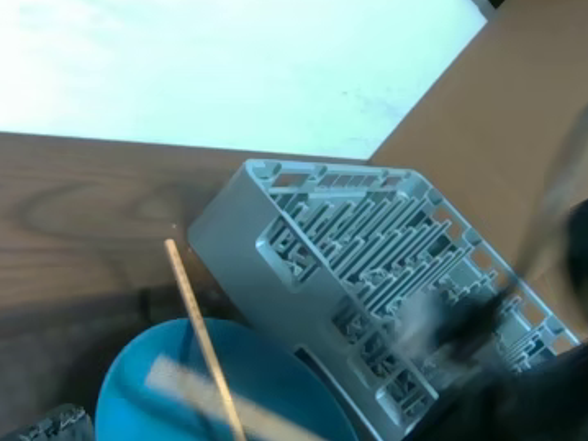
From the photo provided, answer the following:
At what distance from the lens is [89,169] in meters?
0.546

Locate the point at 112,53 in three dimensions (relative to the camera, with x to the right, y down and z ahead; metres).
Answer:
(-0.171, -0.158, 0.528)

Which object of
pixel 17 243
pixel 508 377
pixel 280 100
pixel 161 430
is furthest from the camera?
pixel 280 100

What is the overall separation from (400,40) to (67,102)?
528mm

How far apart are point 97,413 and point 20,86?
322 mm

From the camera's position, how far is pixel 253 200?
20.00 inches

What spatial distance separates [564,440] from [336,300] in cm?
23.4

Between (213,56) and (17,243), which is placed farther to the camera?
(213,56)

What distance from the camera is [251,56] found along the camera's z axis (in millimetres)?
657

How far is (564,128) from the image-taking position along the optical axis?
3.020 feet

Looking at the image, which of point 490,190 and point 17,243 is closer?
point 17,243

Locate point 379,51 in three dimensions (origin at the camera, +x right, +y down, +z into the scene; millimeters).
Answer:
(134, -262, 835)

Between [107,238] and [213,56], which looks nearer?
[107,238]

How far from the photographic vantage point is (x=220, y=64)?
63.1 cm

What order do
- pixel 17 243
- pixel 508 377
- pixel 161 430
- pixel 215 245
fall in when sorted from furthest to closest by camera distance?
pixel 215 245
pixel 17 243
pixel 161 430
pixel 508 377

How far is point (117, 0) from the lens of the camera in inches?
19.34

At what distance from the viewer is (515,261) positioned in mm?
982

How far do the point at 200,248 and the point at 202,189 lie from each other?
12.5 centimetres

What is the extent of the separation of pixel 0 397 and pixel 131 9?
349 mm

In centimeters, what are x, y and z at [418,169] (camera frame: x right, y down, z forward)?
(25.5, -10.3, 107.6)

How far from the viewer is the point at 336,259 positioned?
663 mm

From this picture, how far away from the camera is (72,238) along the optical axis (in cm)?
46.0

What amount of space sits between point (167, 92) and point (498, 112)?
2.121 ft
